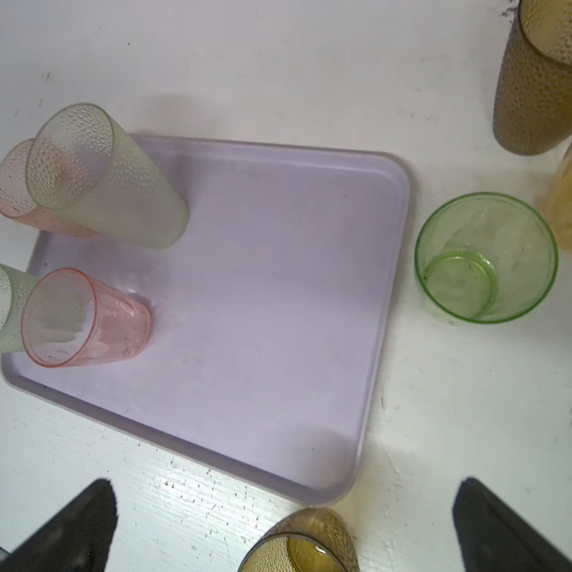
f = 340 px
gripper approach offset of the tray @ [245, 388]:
171 millimetres
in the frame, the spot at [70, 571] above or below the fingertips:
below
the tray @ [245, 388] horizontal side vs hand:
left
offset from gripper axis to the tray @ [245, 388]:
left by 33 millimetres; down by 110 millimetres
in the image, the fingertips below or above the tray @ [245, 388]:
below
